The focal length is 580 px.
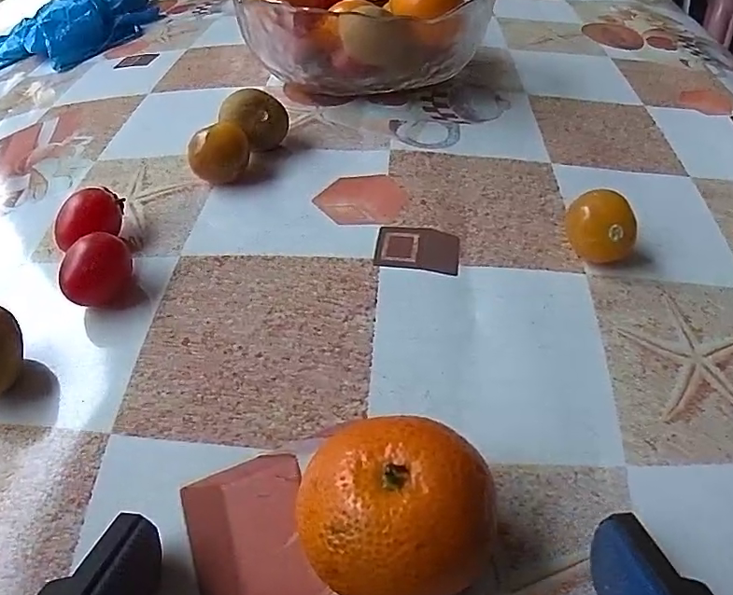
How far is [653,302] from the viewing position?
0.161m

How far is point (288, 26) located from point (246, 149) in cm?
6.4

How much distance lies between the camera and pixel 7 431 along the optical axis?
133mm

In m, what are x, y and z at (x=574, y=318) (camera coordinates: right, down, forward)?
(0.059, 0.005, 0.157)

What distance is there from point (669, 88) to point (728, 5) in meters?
1.412

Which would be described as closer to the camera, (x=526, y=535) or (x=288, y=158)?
(x=526, y=535)

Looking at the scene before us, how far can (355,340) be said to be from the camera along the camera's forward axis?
0.499 feet

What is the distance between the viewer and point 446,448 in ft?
0.315

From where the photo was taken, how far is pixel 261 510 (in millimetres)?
118

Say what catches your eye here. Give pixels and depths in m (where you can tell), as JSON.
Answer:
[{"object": "single yellow-orange fruit", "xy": [600, 225], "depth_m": 0.162}, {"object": "glass bowl", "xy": [259, 20]}, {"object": "large mandarin", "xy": [396, 512], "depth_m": 0.089}]

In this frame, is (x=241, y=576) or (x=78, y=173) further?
(x=78, y=173)

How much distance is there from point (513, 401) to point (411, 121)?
5.70 inches

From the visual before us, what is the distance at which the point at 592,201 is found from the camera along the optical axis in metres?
0.164

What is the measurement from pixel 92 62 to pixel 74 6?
2.50 inches

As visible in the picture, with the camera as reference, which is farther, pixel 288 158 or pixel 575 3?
pixel 575 3

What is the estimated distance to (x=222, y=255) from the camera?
0.585 ft

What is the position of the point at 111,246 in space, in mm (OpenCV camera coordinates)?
(-75, -16, 157)

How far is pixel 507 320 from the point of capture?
157mm
